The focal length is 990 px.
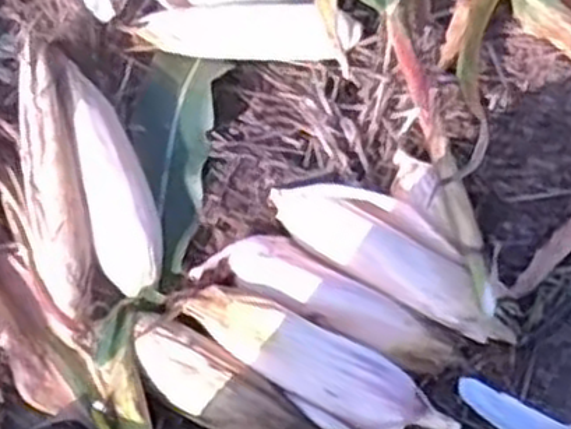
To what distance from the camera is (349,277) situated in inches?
34.94

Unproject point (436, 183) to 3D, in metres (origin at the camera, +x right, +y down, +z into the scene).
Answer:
(0.141, -0.029, 0.921)

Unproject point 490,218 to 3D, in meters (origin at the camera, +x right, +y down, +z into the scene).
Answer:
(0.204, 0.004, 0.981)

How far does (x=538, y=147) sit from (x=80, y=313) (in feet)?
1.58

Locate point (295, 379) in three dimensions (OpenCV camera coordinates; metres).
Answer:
(0.008, 0.140, 0.842)

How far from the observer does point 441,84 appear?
103.3 cm

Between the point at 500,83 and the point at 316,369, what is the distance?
15.40 inches

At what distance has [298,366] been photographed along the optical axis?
2.764ft

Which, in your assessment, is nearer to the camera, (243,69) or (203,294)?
(203,294)

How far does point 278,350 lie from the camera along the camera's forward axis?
2.772ft

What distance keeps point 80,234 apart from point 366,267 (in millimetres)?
260

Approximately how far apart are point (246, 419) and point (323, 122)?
1.108 feet

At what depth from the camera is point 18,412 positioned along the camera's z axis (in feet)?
2.92

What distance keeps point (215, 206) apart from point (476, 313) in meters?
0.28

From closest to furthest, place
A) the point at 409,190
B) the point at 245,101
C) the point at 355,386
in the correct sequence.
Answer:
the point at 355,386
the point at 409,190
the point at 245,101

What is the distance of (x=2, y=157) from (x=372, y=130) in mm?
372

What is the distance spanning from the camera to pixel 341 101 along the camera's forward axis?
1056 millimetres

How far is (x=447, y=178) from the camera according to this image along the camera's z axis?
3.009ft

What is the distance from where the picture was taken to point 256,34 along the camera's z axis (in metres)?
1.08

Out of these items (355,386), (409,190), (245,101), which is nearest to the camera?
(355,386)

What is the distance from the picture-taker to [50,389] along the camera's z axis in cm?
90.5

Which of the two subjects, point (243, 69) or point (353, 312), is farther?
point (243, 69)
